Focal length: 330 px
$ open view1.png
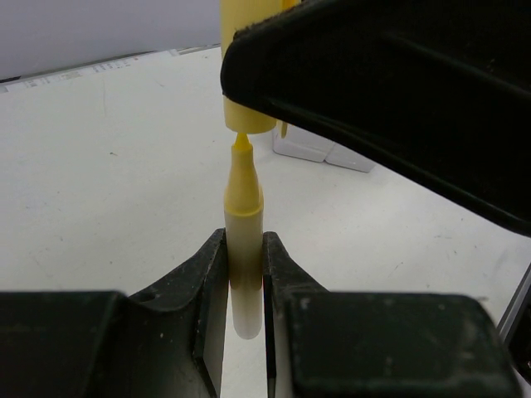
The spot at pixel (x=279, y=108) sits 7 cm from the camera.
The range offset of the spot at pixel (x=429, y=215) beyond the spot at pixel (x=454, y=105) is 50 cm.
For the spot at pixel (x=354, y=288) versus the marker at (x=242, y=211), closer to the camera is the marker at (x=242, y=211).
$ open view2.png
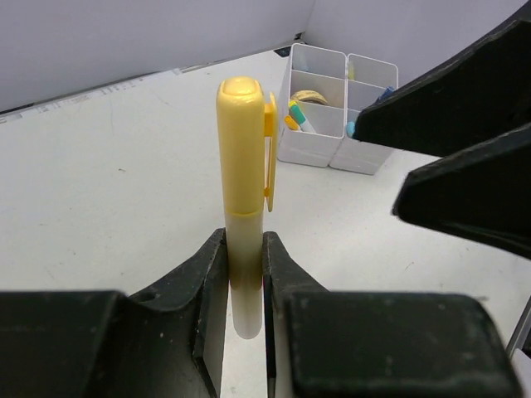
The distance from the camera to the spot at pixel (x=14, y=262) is 37 cm.
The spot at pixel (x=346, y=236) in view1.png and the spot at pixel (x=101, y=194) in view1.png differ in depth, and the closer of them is the spot at pixel (x=101, y=194) in view1.png.
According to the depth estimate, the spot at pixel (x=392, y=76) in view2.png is 57 cm from the camera.
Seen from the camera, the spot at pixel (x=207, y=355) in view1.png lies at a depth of 8 cm.
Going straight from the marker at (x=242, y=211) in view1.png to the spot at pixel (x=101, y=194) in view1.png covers 37 cm.
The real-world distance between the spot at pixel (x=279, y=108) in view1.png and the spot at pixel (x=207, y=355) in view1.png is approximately 6 cm.
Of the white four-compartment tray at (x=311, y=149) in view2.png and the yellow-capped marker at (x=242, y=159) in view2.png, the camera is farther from the white four-compartment tray.
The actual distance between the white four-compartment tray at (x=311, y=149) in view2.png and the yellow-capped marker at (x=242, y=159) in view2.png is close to 45 cm.
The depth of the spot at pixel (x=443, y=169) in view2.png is 8 cm.
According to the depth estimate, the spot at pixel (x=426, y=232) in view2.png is 53 cm from the camera.
